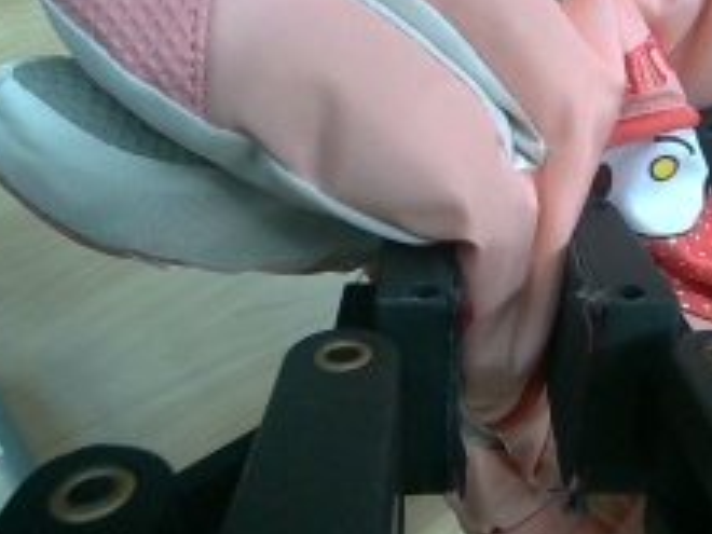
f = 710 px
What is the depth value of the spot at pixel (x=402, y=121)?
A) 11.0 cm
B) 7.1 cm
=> B) 7.1 cm
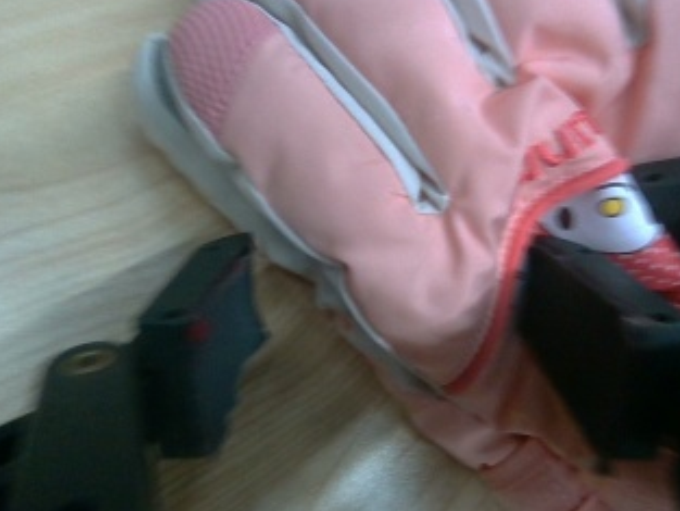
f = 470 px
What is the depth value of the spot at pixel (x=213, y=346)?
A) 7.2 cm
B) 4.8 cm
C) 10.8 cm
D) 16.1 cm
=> A) 7.2 cm
